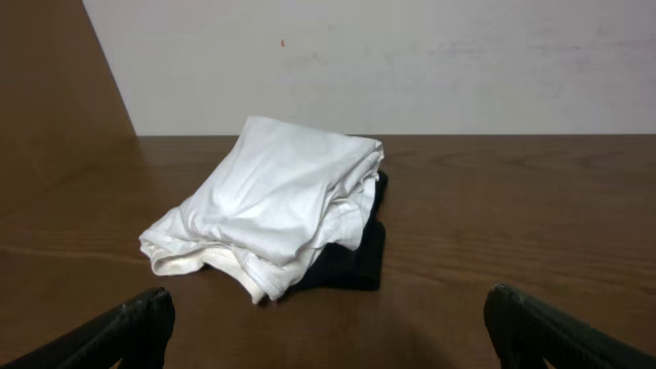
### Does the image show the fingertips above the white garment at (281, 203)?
no

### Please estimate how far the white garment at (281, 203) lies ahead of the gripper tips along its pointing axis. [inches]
7.6 in

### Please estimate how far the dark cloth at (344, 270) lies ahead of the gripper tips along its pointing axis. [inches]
6.4 in

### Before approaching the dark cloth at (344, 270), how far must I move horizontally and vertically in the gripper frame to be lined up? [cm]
1.2 cm to the right, 12.6 cm down

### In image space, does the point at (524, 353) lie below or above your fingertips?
below

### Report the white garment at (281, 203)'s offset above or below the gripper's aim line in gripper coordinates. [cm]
7.6 cm down

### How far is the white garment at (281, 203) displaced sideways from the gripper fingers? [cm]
4.5 cm to the left

